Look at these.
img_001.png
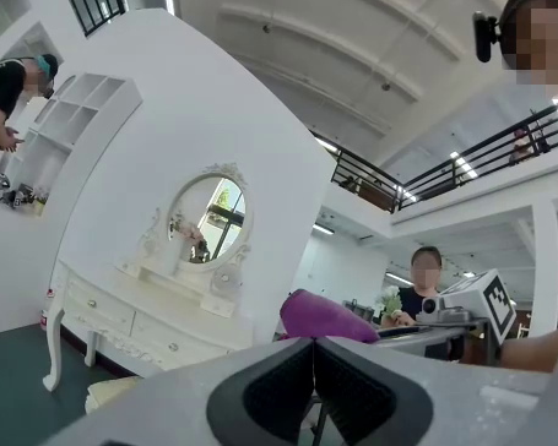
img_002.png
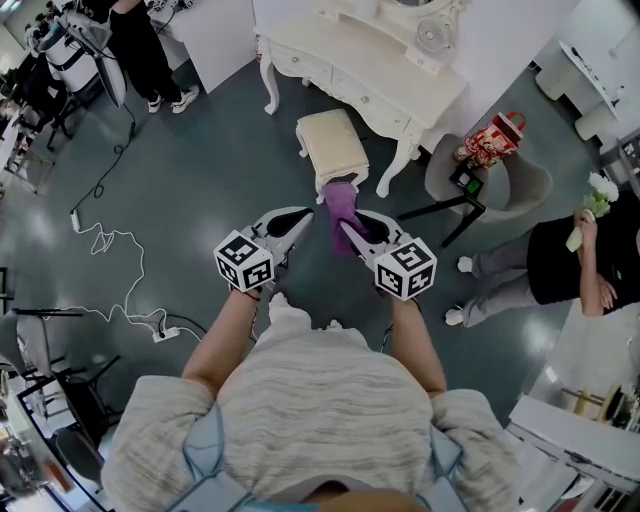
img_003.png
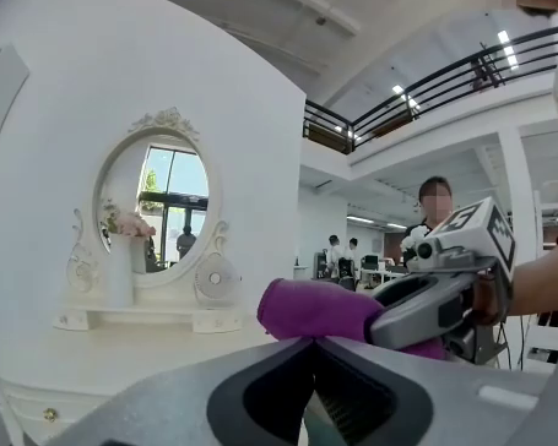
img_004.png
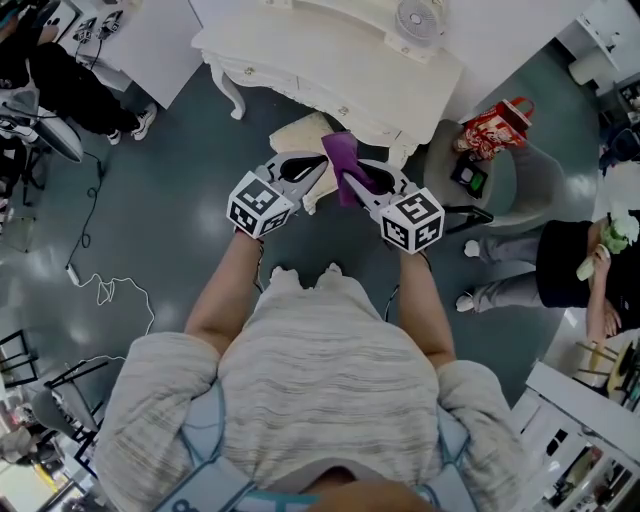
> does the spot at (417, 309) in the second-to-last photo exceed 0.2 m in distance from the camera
Nope.
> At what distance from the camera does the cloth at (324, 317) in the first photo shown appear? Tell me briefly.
Maybe 0.13 m.
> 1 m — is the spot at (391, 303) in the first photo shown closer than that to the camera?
Yep.
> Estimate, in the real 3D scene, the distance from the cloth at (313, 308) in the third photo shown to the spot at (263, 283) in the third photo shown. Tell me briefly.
Around 0.75 m.
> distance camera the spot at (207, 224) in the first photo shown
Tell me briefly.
Maybe 1.15 m.
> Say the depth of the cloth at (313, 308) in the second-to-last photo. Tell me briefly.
Maybe 0.11 m.
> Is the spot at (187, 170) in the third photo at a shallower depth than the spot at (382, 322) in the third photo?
Nope.
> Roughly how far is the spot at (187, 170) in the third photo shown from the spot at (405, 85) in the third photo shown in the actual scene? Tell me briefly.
approx 5.34 m
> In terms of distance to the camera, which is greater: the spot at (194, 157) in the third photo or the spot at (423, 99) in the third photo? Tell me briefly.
The spot at (423, 99) in the third photo lies farther out.
